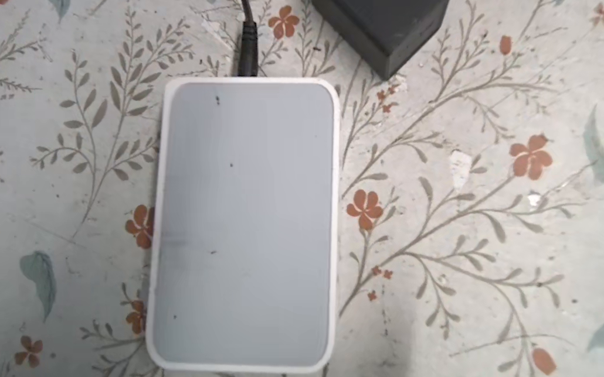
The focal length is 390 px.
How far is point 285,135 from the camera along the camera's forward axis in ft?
0.51

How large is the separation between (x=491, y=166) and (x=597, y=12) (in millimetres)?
82

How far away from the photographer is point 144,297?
0.589ft

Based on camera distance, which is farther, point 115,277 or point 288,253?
point 115,277

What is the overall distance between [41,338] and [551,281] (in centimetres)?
21.6

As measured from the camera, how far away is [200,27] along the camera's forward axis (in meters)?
0.19

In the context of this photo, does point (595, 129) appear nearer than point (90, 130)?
Yes

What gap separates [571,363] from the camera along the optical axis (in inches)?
5.70

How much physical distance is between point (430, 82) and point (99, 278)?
16.5 cm

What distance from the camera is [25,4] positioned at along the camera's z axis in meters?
0.21

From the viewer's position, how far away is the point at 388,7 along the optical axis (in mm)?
150

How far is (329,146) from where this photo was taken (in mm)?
152

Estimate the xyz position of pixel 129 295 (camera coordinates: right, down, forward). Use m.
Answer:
(-0.072, 0.043, 0.180)

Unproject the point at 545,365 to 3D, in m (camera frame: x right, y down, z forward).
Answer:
(0.098, 0.067, 0.147)

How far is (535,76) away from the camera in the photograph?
161mm

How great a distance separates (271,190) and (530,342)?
11.8cm

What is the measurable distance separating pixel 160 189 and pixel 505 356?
15.0 cm

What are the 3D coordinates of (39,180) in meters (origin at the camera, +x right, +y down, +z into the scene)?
(-0.115, -0.004, 0.194)

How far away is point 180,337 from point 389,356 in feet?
0.27

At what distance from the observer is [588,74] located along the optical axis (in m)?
0.16
